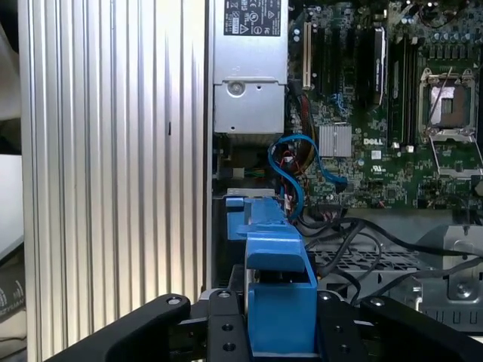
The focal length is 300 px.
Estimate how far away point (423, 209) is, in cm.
41.3
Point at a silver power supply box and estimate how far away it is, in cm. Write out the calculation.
Position in the image: (250, 26)
Endpoints: (213, 72), (286, 72)
Apparent size = 286 − 213 = 73 px
Physical size ≈ 6.4 cm
Distance from the camera = focal length × physical size ÷ apparent size = 300 × 6.4 ÷ 73 = 26.3 cm
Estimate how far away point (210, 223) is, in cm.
26.6
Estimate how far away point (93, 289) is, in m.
0.430
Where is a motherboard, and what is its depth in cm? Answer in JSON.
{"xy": [396, 84], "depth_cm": 38.9}
